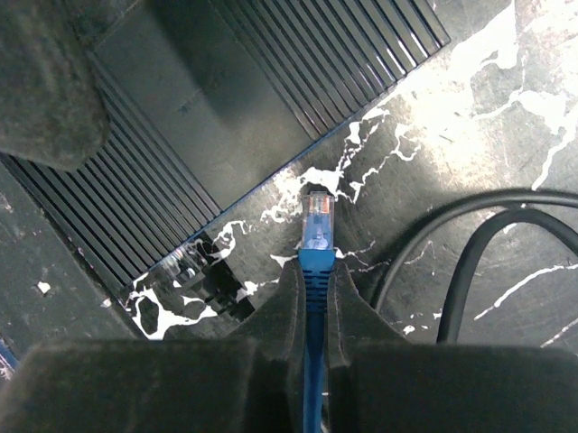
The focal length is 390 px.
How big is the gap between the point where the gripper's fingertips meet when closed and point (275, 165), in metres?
0.043

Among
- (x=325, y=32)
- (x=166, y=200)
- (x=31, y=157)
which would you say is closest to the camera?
(x=31, y=157)

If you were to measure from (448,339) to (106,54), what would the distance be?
16.2 centimetres

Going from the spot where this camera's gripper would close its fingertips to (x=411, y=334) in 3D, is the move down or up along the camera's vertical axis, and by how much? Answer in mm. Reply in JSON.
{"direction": "down", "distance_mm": 31}

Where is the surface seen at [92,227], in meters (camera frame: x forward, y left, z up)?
(0.142, 0.068, -0.004)

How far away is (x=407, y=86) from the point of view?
13.9 cm

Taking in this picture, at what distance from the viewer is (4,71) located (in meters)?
0.055

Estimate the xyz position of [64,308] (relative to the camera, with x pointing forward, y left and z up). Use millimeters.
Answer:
(189, 103, -43)

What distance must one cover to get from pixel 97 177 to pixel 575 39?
17.1 centimetres

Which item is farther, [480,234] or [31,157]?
[480,234]

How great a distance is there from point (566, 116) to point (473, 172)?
3.7 cm

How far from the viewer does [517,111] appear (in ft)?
0.440

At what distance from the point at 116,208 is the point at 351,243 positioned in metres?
0.087

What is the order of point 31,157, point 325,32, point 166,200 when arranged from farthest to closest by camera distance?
point 166,200 > point 325,32 > point 31,157

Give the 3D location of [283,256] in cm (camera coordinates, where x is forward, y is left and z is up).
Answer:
(16.3, 0.2, -1.7)

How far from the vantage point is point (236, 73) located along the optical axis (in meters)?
0.122

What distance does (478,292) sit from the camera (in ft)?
0.501

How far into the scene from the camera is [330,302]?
0.333 ft

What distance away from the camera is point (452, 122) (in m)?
0.139

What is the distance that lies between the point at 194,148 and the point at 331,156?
0.166 ft

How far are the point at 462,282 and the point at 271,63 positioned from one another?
0.359 feet

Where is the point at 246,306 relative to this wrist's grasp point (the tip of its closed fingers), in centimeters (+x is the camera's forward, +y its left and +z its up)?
(2.2, 2.4, -2.0)

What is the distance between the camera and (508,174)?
0.140 meters

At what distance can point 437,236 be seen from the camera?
150 millimetres

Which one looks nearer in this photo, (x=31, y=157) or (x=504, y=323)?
(x=31, y=157)

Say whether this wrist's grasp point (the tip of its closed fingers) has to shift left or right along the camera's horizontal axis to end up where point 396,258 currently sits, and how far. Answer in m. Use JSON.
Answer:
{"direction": "right", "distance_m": 0.037}

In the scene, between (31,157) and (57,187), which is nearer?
(31,157)
